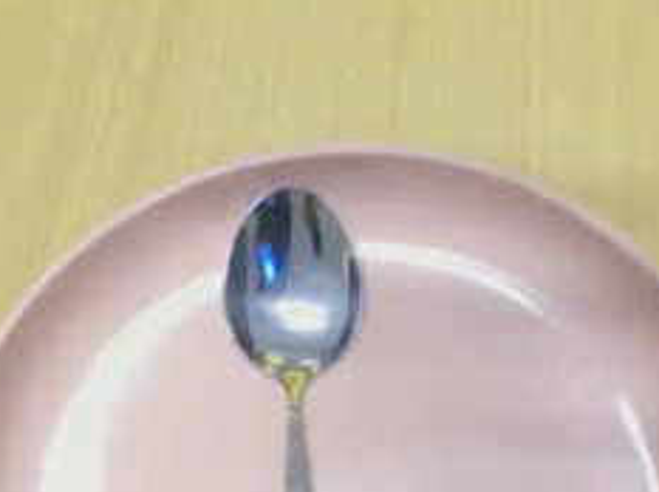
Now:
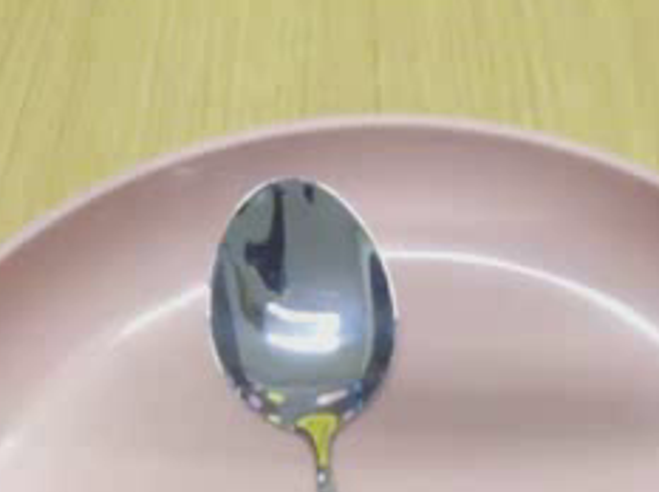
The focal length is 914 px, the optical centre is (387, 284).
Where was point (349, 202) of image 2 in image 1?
[341, 210]
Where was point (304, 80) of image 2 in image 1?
[338, 91]
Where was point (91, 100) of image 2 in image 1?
[167, 100]
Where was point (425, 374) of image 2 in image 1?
[394, 360]
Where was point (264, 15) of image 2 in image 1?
[313, 26]
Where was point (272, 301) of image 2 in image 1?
[277, 285]
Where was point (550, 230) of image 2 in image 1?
[506, 243]
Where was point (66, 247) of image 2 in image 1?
[135, 243]
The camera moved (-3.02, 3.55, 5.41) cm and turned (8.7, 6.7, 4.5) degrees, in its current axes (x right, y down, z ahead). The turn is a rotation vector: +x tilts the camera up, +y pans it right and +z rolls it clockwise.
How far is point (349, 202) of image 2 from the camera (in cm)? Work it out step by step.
Same point in image 1: (341, 210)
Lens distortion: too large to triangulate
Depth ≈ 18.6 cm
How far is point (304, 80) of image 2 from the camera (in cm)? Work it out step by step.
Same point in image 1: (338, 91)
Lens distortion: too large to triangulate
Depth ≈ 22.4 cm
